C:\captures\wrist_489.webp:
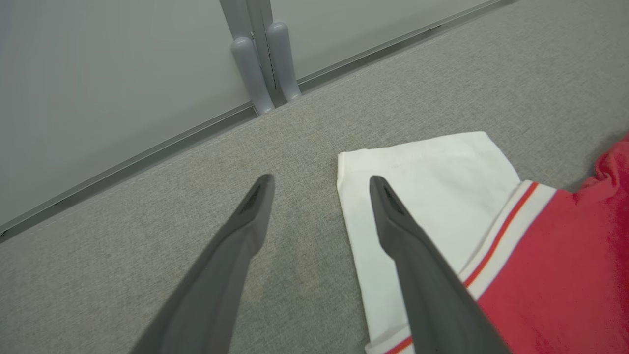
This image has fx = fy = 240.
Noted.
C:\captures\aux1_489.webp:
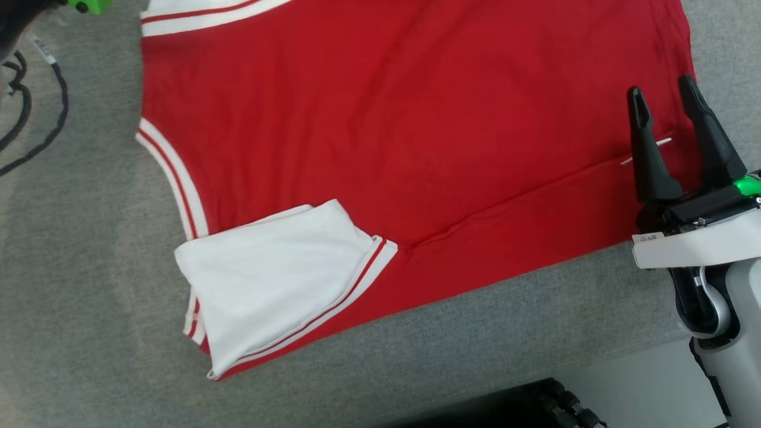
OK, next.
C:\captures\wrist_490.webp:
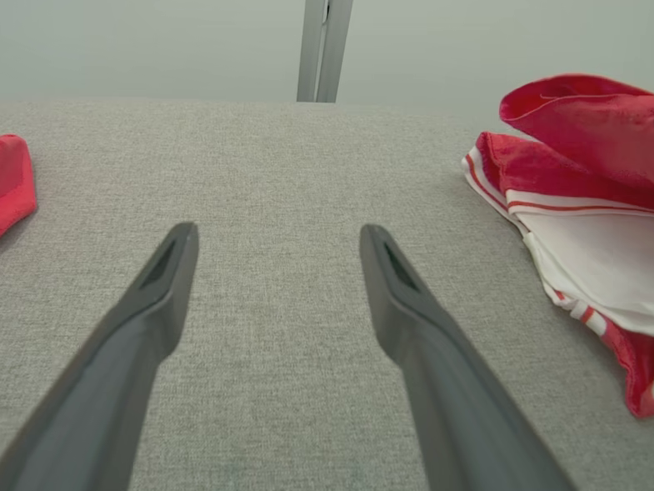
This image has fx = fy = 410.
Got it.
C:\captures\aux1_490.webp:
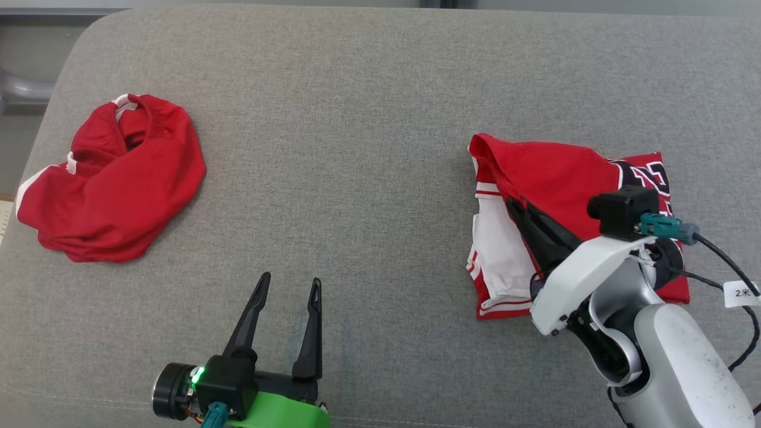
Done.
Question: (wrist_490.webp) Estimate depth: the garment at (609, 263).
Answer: The garment at (609, 263) sits about 255 millimeters away.

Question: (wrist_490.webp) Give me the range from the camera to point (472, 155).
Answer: It's roughly 319 millimeters from the lens.

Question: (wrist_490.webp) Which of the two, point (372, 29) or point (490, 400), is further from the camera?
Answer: The more distant is point (372, 29).

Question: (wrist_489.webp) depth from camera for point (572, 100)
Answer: I'd say 211 millimeters.

